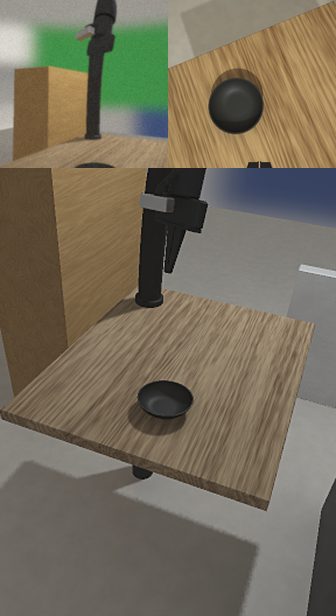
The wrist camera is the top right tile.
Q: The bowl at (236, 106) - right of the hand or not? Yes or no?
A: No.
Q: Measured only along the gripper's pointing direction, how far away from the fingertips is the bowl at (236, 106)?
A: 28.9 cm.
